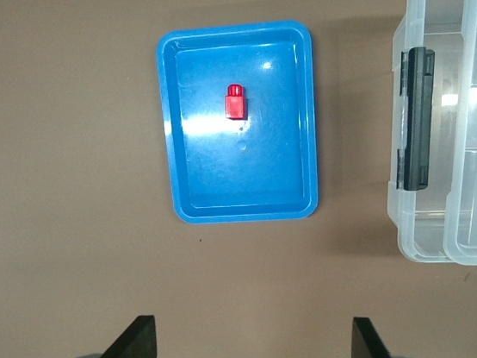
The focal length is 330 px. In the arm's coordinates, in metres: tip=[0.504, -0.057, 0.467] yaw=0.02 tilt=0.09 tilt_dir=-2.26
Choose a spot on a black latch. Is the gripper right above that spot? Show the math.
Black latch: pixel (417, 118)
Spot straight below the gripper: (283, 205)
Offset right in the image: about 0.178 m
Offset up in the image: about 0.133 m
Image right, in the arm's axes = (cos(yaw), sin(yaw)) = (cos(0.02), sin(0.02)) = (1.000, 0.020)
Image up, in the arm's axes = (-sin(yaw), cos(yaw)) = (-0.020, 1.000)
Move = offset right * image right + offset up * image up = 0.178 * (1.000, 0.020) + 0.133 * (-0.020, 1.000) = (0.175, 0.137) m
New position = tip + move = (0.504, -0.057) + (0.175, 0.137) = (0.679, 0.080) m
Length of the move = sqrt(0.175^2 + 0.137^2) = 0.222 m
Lined up (within 0.02 m)? 0.222 >= 0.02, so no
